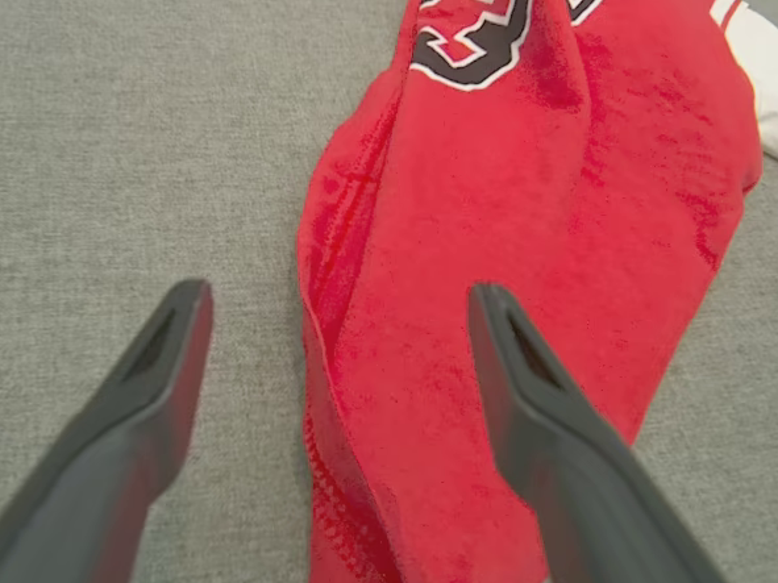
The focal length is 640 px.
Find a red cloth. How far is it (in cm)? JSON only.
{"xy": [539, 166], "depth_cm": 21.4}
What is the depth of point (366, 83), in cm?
25.8
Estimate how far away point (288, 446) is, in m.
0.164
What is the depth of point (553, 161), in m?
0.215
